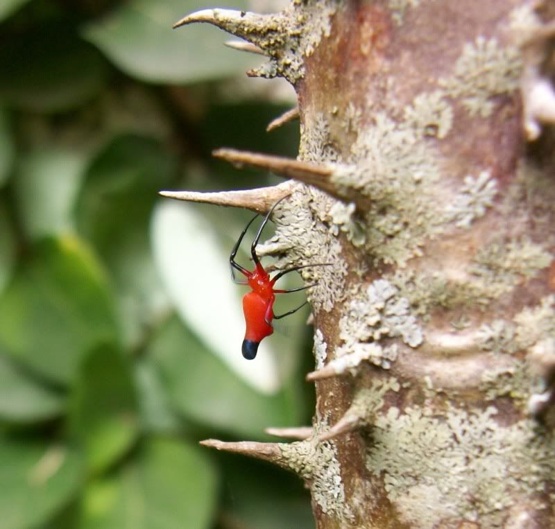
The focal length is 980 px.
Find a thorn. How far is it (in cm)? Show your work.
Location: (237, 196)
Endpoints: (158, 193), (290, 193)
Size in pixels = 290 − 158 = 132 px
True size ≈ 1.6 cm
Distance from the camera = focal length × true size ÷ size in pixels = 980 × 1.6 ÷ 132 = 11.9 cm
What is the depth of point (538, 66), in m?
0.097
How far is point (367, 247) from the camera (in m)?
0.108
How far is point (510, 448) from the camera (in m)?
0.104
